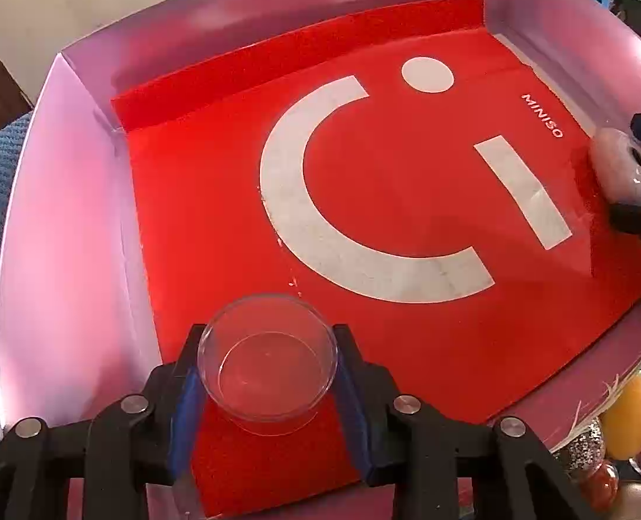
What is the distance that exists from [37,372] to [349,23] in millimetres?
218

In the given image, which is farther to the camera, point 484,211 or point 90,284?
point 484,211

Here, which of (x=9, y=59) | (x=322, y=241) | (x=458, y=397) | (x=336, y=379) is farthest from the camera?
(x=9, y=59)

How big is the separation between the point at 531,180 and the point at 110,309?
19.7 centimetres

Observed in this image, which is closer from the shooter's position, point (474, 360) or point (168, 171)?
point (474, 360)

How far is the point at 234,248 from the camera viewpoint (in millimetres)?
147

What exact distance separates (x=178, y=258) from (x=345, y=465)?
106mm

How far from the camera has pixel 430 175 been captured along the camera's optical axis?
0.16 meters

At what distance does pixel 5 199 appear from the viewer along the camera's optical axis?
0.17 meters

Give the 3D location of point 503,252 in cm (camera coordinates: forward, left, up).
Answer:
(14.2, -7.9, 0.2)

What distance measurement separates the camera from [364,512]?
101 mm

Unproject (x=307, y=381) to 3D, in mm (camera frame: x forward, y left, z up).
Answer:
(92, 3, -32)

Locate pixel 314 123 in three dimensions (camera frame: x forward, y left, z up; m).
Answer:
(0.174, 0.002, 0.068)

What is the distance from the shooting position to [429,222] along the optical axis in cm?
14.9

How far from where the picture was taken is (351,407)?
0.273ft

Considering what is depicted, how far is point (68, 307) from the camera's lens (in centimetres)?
9.7

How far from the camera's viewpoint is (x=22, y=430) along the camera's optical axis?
5.3cm

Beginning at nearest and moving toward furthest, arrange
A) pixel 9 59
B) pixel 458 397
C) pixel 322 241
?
pixel 458 397 → pixel 322 241 → pixel 9 59

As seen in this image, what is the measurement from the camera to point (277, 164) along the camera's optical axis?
16.4 centimetres

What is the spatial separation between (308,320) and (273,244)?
0.180 feet

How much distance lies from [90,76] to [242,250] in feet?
0.42

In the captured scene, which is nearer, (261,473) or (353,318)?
(261,473)

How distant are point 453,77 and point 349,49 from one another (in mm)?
64
